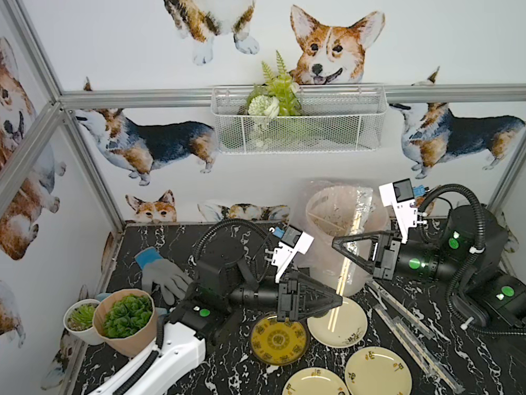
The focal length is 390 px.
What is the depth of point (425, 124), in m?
1.047
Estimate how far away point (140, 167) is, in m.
1.132
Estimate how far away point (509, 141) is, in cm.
108.0
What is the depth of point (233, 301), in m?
0.618
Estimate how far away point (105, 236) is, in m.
1.221
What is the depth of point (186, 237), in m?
1.211
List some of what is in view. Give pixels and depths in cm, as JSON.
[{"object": "artificial fern with flower", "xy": [275, 111], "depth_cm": 83.1}, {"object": "grey blue work glove", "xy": [172, 282], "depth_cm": 106.4}, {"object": "white pot green plant", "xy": [78, 315], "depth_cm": 90.1}]
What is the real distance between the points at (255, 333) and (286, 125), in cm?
50.5
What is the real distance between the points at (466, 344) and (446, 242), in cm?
55.9
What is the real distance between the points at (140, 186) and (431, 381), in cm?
95.9
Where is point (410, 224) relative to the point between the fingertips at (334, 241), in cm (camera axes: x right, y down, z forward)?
10.9, -2.4, -3.7
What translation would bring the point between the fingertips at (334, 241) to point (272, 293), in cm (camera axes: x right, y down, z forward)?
-9.7, 8.1, -0.4
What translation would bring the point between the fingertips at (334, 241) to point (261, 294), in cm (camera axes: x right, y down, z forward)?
-11.4, 8.3, -0.4
